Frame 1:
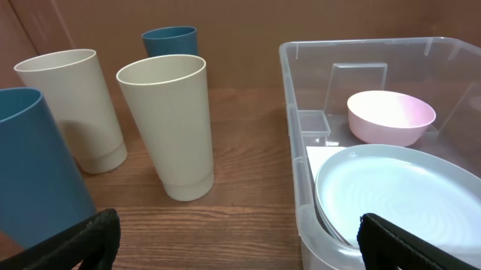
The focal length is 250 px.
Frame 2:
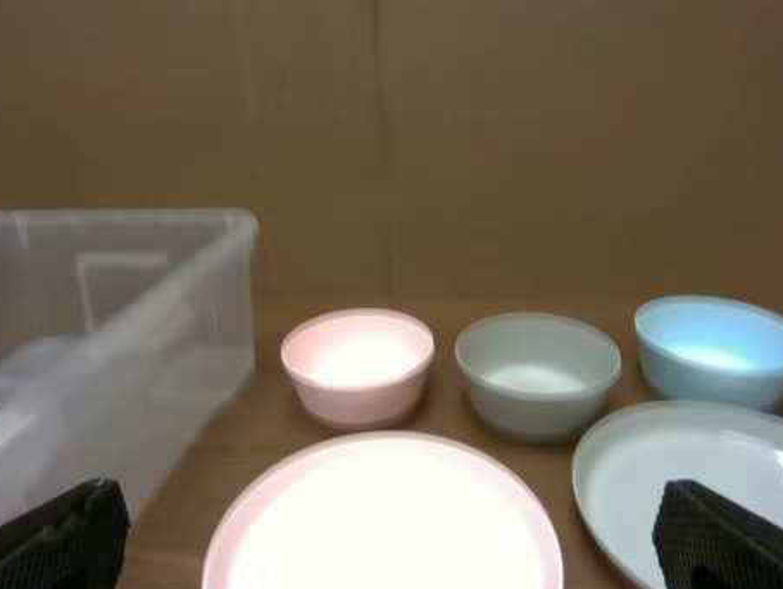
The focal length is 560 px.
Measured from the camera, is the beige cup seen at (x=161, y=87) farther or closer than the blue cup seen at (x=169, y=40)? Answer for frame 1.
closer
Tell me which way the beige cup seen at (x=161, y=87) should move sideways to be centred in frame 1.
right
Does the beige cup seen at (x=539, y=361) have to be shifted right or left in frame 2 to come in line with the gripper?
left
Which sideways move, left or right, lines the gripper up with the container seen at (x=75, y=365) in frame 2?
left
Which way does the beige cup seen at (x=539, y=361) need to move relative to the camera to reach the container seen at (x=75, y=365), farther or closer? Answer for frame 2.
closer
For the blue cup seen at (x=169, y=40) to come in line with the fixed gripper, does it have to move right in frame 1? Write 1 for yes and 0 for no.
1
